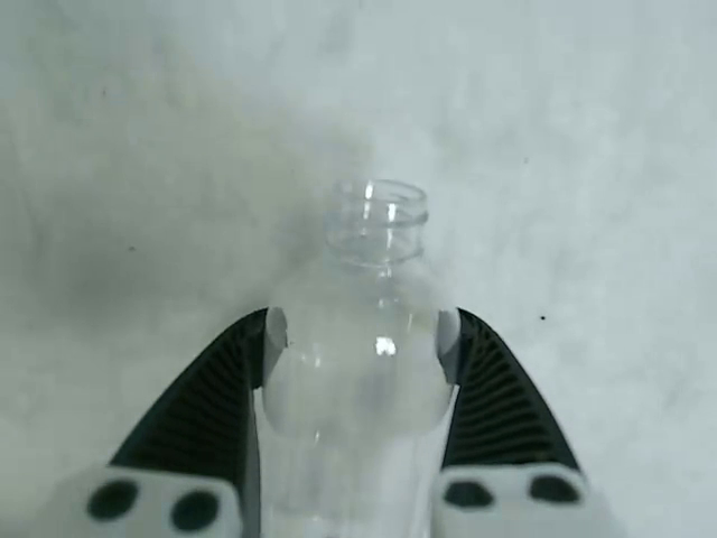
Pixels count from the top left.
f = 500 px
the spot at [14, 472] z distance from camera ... 15 cm
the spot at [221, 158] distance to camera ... 12 cm
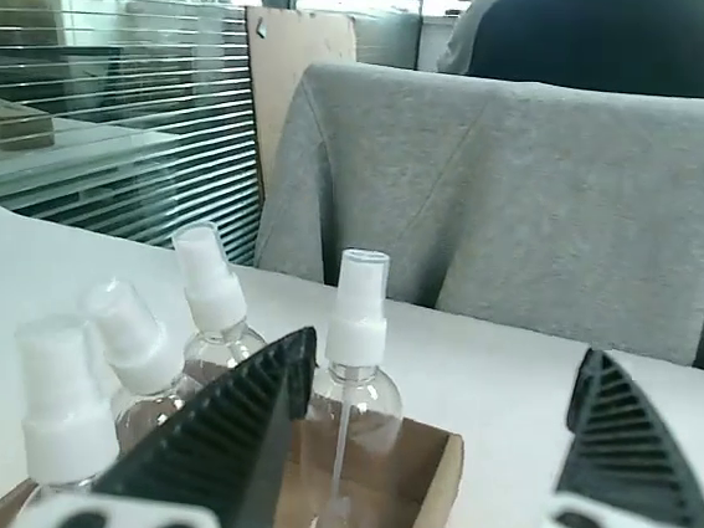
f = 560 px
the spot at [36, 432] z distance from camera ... 16 cm
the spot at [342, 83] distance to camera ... 44 cm
